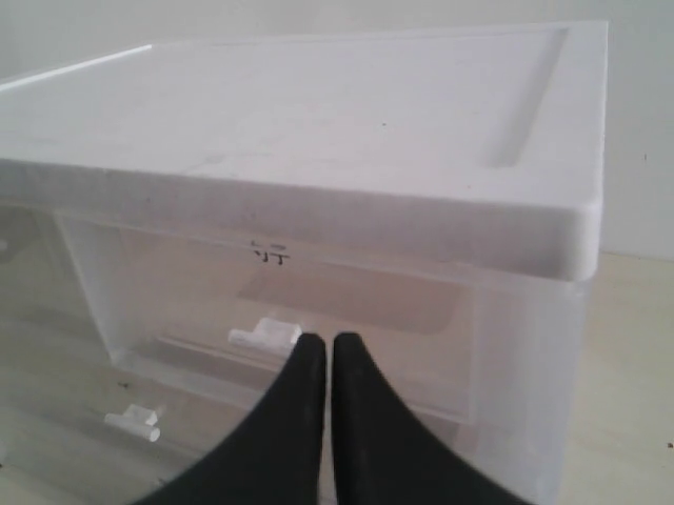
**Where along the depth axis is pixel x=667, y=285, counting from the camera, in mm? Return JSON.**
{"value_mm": 469}

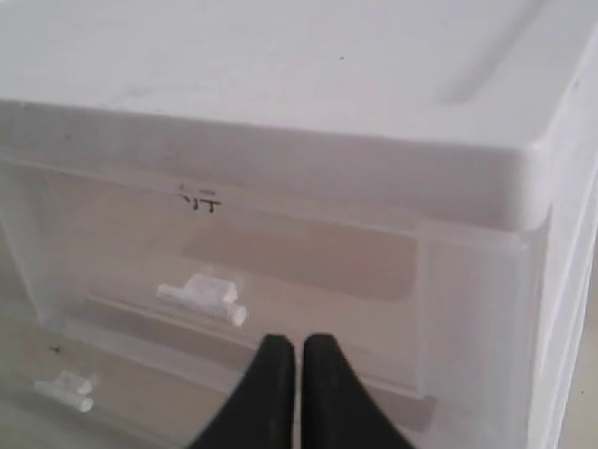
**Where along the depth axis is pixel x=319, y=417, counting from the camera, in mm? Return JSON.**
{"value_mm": 87}

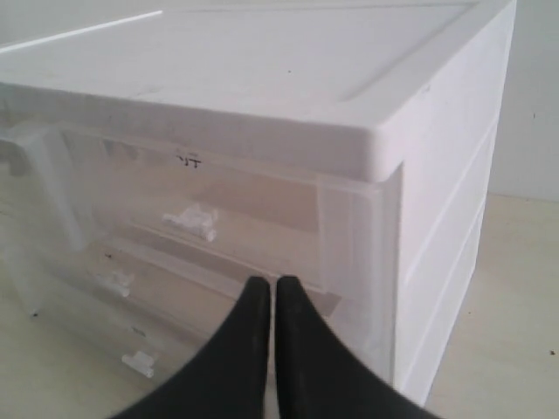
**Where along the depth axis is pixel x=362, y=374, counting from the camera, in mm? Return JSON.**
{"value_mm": 72}

